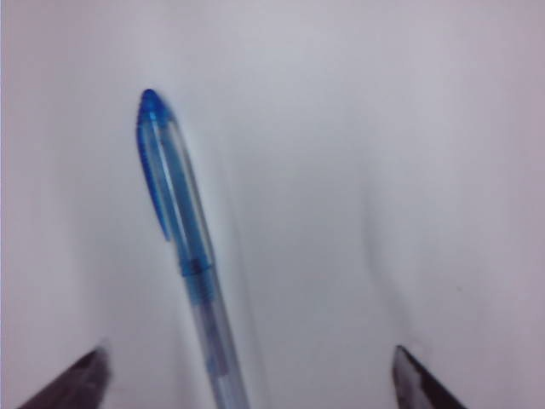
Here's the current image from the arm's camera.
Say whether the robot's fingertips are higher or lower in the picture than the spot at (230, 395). higher
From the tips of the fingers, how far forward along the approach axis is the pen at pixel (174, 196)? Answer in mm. 64 millimeters
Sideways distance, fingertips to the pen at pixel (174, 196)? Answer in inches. 1.2 inches left
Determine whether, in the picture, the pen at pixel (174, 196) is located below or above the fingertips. above
